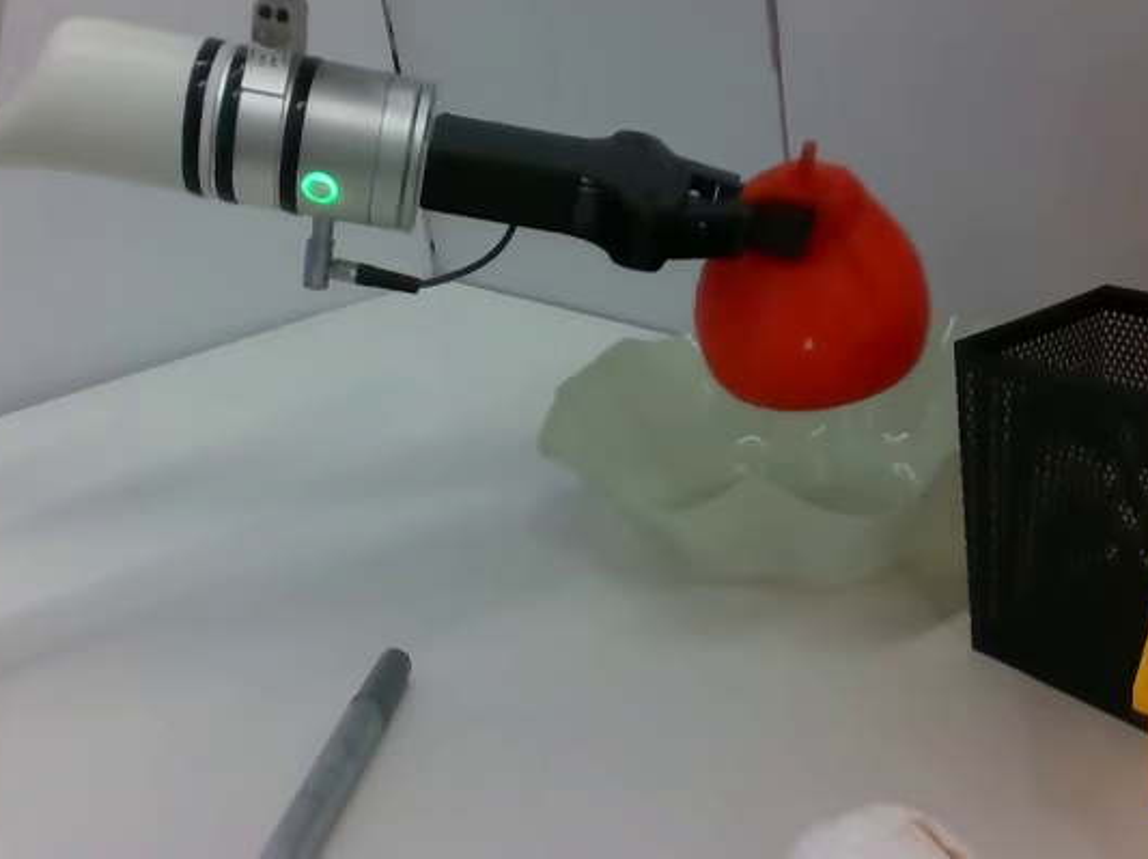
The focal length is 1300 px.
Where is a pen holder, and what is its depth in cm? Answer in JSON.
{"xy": [1067, 401], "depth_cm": 38.1}
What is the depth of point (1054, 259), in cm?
57.9
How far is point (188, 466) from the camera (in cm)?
73.3
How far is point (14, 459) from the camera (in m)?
0.791
